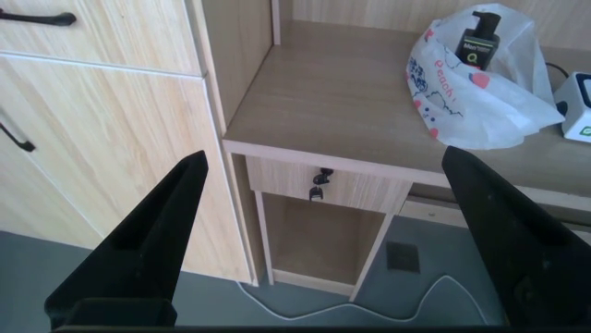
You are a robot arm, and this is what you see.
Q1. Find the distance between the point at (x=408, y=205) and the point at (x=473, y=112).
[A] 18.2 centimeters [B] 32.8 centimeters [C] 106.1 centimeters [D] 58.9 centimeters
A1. [A] 18.2 centimeters

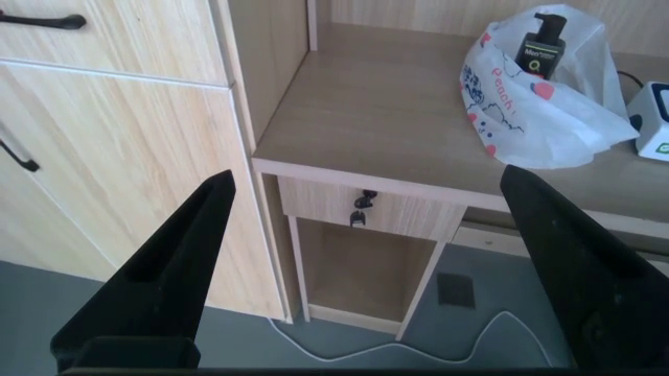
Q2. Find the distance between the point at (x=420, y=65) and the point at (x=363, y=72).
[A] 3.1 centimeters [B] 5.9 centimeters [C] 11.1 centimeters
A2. [C] 11.1 centimeters

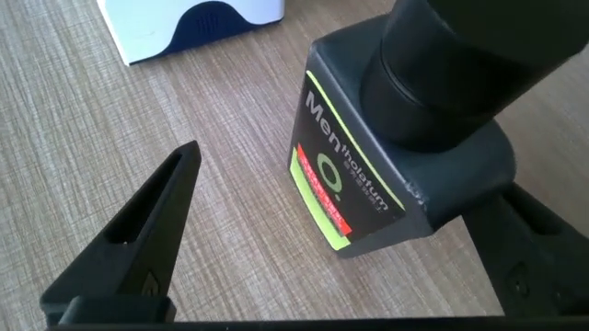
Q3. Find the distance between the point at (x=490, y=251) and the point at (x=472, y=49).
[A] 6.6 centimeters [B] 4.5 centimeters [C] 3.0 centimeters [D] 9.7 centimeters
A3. [A] 6.6 centimeters

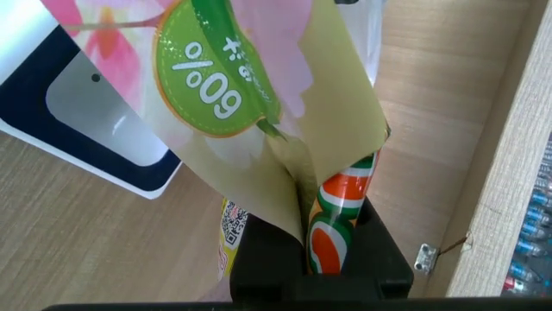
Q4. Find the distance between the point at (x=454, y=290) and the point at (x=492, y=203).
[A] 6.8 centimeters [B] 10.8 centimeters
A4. [A] 6.8 centimeters

